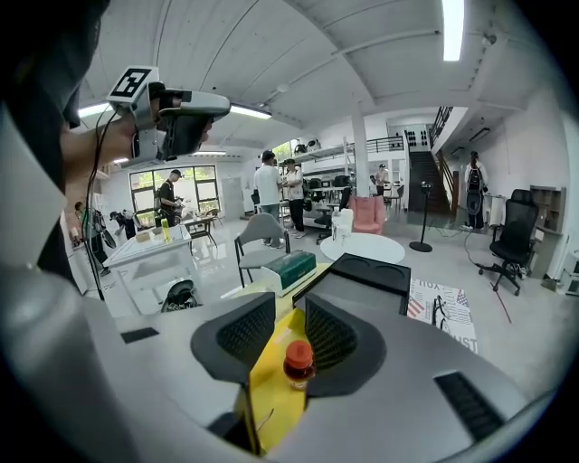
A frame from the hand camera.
- which one closer to camera, the black box at (362, 280) or the spot at pixel (252, 236)? Reply in plain English.
- The black box at (362, 280), it seems.
- Would the spot at pixel (416, 249) be farther from the viewpoint than the spot at pixel (191, 291)? Reply YES or NO.
- YES
- Estimate the camera's range to the spot at pixel (195, 299). Reply in plain English.
- About 3.7 ft from the camera.
- Looking at this photo, what's the depth of the spot at pixel (398, 250)? Reply in plain English.
- About 2.2 ft.
